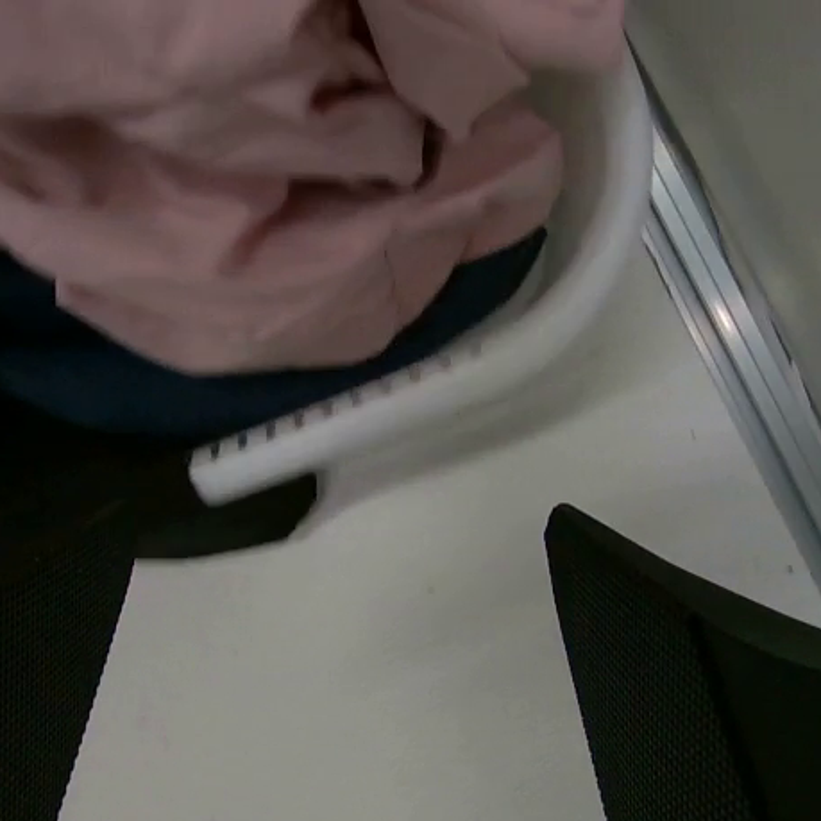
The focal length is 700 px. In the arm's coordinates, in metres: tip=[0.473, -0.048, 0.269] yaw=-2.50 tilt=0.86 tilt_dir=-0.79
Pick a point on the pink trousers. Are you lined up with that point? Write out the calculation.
Pink trousers: pixel (224, 161)
Spot straight below the gripper: (427, 452)
Gap right in the image: about -0.042 m
Gap up in the image: about 0.093 m
Image right, in the arm's axes = (cos(yaw), sin(yaw)) = (cos(-2.50), sin(-2.50)) = (-0.801, -0.598)
Image up, in the arm's axes = (-sin(yaw), cos(yaw)) = (0.598, -0.801)
Move = gap right * image right + gap up * image up = -0.042 * (-0.801, -0.598) + 0.093 * (0.598, -0.801) = (0.089, -0.049) m
New position = tip + move = (0.473, -0.048) + (0.089, -0.049) = (0.562, -0.097) m
Length of the move = sqrt(0.089^2 + (-0.049)^2) = 0.102 m
Lined up (within 0.02 m)? 0.102 >= 0.02, so no
